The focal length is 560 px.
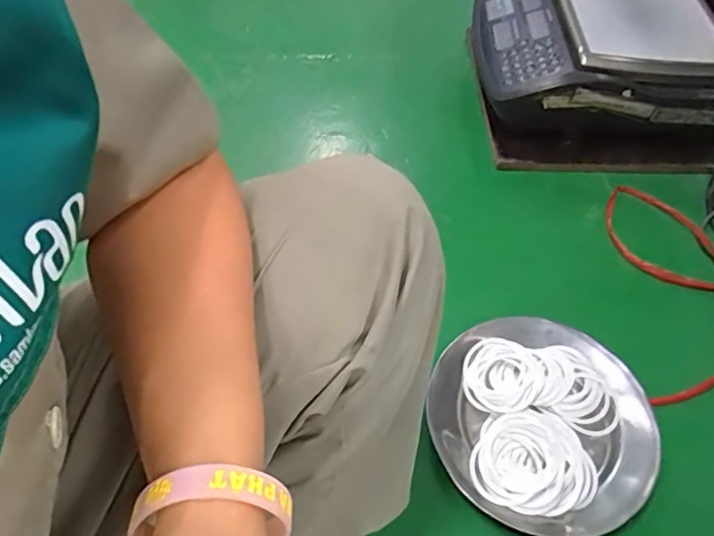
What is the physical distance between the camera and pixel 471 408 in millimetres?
592

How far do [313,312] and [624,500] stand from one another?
0.398 meters

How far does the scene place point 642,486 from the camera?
1.725 ft

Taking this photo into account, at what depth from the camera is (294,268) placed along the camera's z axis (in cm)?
31.7

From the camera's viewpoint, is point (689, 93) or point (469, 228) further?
point (469, 228)

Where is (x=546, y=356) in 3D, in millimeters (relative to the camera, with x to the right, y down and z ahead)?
(209, 97, 613)

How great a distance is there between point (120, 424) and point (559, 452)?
1.345ft

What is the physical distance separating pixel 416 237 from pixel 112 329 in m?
0.162

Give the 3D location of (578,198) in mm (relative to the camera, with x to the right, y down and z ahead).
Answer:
(328, -103, 816)

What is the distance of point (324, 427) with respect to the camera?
31.9 cm

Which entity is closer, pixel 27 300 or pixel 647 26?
pixel 27 300

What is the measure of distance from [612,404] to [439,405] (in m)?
0.179

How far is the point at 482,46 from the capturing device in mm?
929

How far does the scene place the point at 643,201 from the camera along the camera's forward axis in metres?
0.781

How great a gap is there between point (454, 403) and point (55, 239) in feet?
1.692

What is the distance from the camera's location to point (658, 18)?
0.861m

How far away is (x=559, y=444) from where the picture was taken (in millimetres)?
545

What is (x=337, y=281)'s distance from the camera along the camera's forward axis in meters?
0.312

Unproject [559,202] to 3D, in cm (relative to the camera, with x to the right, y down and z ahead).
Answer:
(30.1, -9.7, 81.8)

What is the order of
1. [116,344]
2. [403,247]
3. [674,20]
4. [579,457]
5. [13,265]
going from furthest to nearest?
[674,20] → [579,457] → [403,247] → [116,344] → [13,265]

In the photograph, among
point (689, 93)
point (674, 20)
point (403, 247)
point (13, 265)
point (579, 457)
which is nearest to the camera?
point (13, 265)

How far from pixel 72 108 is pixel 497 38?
34.99 inches

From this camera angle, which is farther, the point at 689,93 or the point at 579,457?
the point at 689,93
